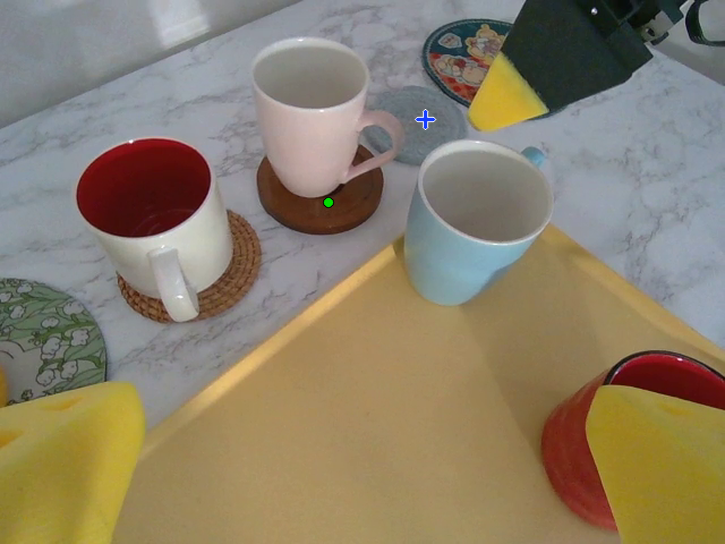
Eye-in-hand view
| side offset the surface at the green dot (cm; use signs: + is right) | -3.3 |
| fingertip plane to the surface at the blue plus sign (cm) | 39.2 |
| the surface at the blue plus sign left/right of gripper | right |
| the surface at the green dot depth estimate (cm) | 37.4 |
